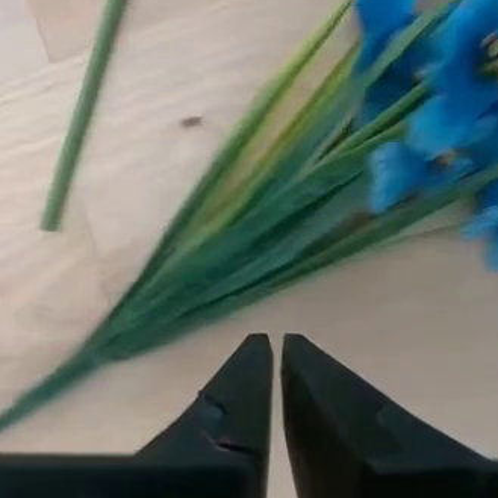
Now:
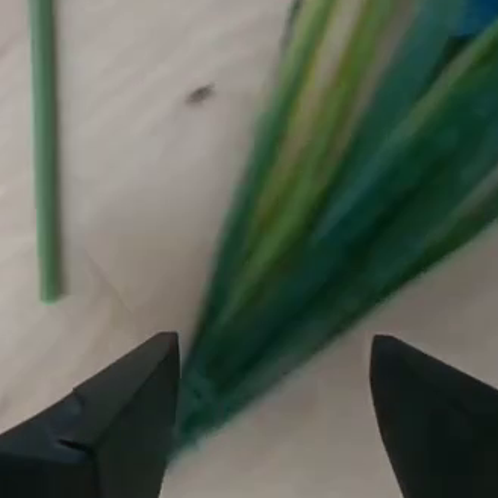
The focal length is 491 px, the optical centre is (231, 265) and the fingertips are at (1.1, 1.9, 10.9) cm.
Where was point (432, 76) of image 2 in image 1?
[334, 150]
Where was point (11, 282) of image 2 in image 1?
[22, 209]
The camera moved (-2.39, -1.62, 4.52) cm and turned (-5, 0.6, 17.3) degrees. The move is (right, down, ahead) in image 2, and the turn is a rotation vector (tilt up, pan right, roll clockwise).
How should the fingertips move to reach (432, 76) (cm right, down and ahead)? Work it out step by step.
Same point in image 1: (334, 150)
Lens distortion: small
Without the rotation = (334, 150) rotated by (5, -0.6, -17.3) degrees = (285, 79)
Parallax in x = 285 - 432 = -147 px
Pixels from centre = 285 - 231 = 54 px
Depth = (focal length * move right - pixels from centre * move ahead) / parallax = (491 * (-2.39) - 54 * 4.52) / (-147) = (-1173.49 - 244.08) / (-147) = -1417.57 / (-147) = 9.6 cm
Right of the camera = (x - centre x) * depth / focal length = (432 - 231) * 9.6 / 491 = 3.9 cm
Down from the camera = (y - centre y) * depth / focal length = (76 - 265) * 9.6 / 491 = -3.7 cm
From the fingertips = (right, down, depth) - fingertips = (3.9, -3.7, 9.6) - (1.1, 1.9, 10.9) = (2.8, -5.6, -1.3) cm
Is that point where the fingertips would close? no
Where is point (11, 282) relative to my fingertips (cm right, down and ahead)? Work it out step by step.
Same point in image 1: (22, 209)
Lens distortion: small
Without the rotation = (22, 209) rotated by (5, -0.6, -17.3) degrees = (0, 232)
Parallax in y = 232 - 282 = -50 px
Pixels from centre = 232 - 265 = -33 px
Depth = (focal length * move down - pixels from centre * move ahead) / parallax = (491 * (-1.62) - (-33) * 4.52) / (-50) = (-795.42 - (-149.16)) / (-50) = -646.26 / (-50) = 12.9 cm
Right of the camera = (x - centre x) * depth / focal length = (11 - 231) * 12.9 / 491 = -5.8 cm
Down from the camera = (y - centre y) * depth / focal length = (282 - 265) * 12.9 / 491 = 0.4 cm
From the fingertips = (right, down, depth) - fingertips = (-5.8, 0.4, 12.9) - (1.1, 1.9, 10.9) = (-6.9, -1.5, 2.0) cm
Is that point where the fingertips would close? no
